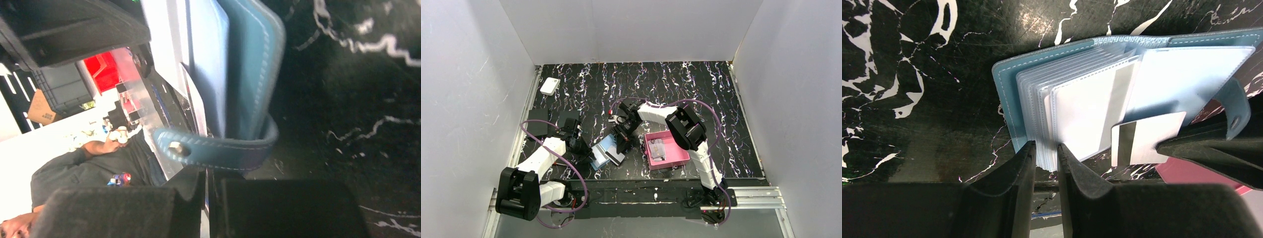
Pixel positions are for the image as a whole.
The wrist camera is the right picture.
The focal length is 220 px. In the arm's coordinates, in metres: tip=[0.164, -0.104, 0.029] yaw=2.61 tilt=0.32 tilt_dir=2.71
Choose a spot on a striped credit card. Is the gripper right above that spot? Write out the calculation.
Striped credit card: at (1149, 135)
Spot straight below the gripper: (1045, 146)
Gap right in the picture ≈ 0.089 m
Gap up in the picture ≈ -0.016 m (measured parallel to the ground, though from here the point appears above the landing spot)
Picture right, in the arm's axes = (cos(yaw), sin(yaw)) = (cos(2.61), sin(2.61)) = (-0.862, 0.507)
Picture up, in the arm's axes = (-sin(yaw), cos(yaw)) = (-0.507, -0.862)
Move = gap right × picture right + gap up × picture up = 0.089 × (-0.862, 0.507) + (-0.016) × (-0.507, -0.862) = (-0.069, 0.059) m
Goal = tip + move = (0.164, -0.104) + (-0.069, 0.059) = (0.095, -0.045) m
Length of the move = √((-0.069)² + 0.059²) = 0.091 m
Lined up (within 0.02 m)? 0.091 ≥ 0.02, so no
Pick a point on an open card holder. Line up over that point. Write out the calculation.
Open card holder: at (1079, 104)
Spot straight below the gripper: (1045, 146)
Gap right in the picture ≈ 0.019 m
Gap up in the picture ≈ 0.038 m
Picture right, in the arm's axes = (cos(yaw), sin(yaw)) = (cos(2.61), sin(2.61)) = (-0.862, 0.507)
Picture up, in the arm's axes = (-sin(yaw), cos(yaw)) = (-0.507, -0.862)
Move = gap right × picture right + gap up × picture up = 0.019 × (-0.862, 0.507) + 0.038 × (-0.507, -0.862) = (-0.036, -0.023) m
Goal = tip + move = (0.164, -0.104) + (-0.036, -0.023) = (0.128, -0.127) m
Length of the move = √((-0.036)² + (-0.023)²) = 0.043 m
Lined up before the move (within 0.02 m)? 0.043 ≥ 0.02, so no
